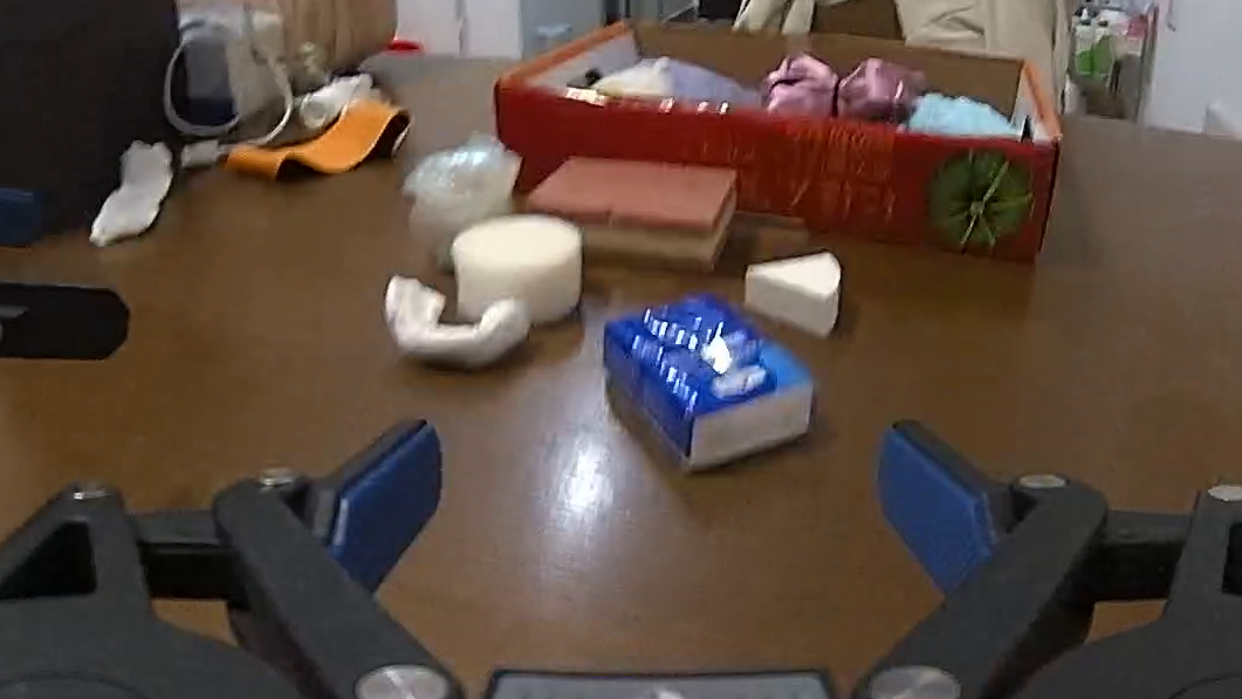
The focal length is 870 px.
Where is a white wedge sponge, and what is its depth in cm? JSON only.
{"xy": [793, 293], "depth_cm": 38.9}
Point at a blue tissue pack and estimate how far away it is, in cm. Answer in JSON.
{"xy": [708, 375], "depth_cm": 31.1}
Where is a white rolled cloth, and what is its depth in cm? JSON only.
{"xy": [454, 343], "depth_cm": 35.0}
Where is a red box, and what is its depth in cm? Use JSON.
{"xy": [779, 170], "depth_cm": 47.4}
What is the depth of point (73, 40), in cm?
49.0
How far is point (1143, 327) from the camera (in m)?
0.387
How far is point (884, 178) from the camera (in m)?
0.456
